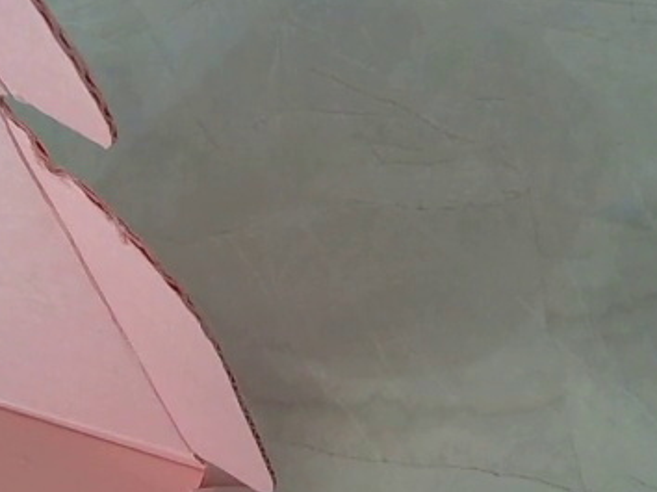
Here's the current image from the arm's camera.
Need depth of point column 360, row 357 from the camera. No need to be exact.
~8 inches
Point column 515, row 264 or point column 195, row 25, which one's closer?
point column 515, row 264
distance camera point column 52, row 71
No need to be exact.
~4 inches
